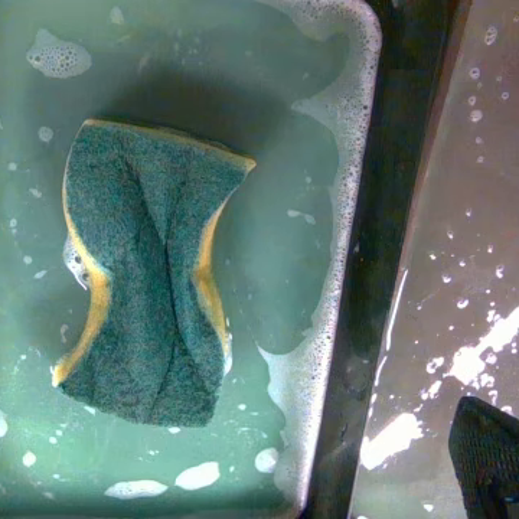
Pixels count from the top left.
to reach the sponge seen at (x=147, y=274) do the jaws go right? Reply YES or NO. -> NO
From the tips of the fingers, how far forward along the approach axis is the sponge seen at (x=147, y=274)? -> About 9.2 cm along the axis.
